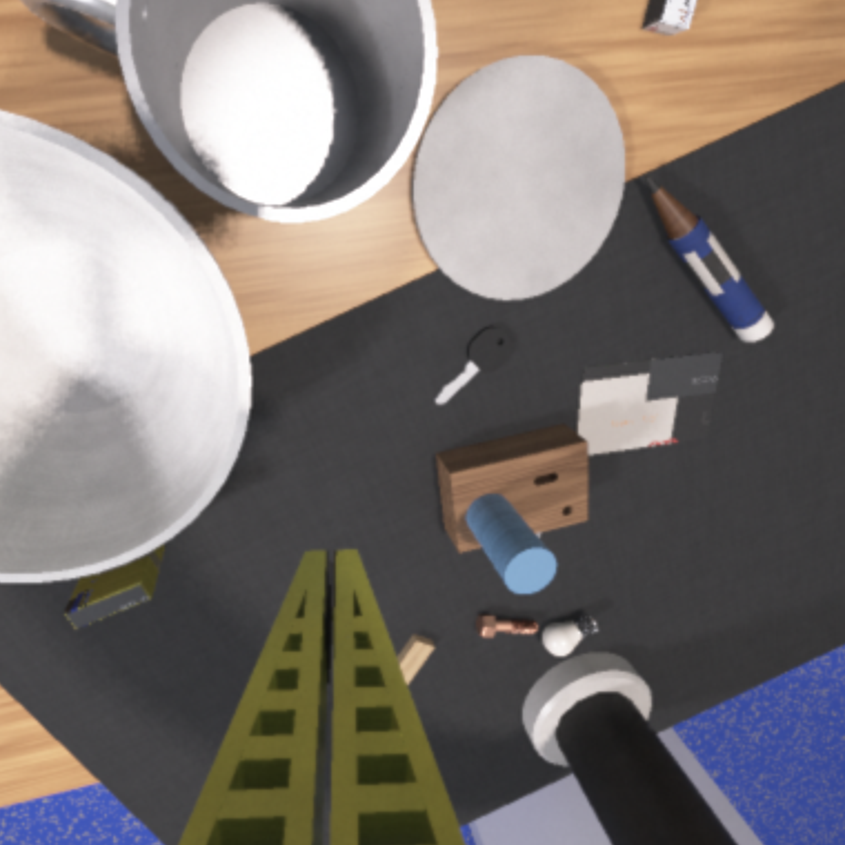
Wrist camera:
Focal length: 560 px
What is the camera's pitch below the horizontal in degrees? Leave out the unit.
63
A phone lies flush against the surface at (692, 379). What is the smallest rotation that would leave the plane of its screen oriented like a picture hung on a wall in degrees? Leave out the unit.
90
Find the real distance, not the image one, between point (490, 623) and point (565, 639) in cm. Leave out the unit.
5.2
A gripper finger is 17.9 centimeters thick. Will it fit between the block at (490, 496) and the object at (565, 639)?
no
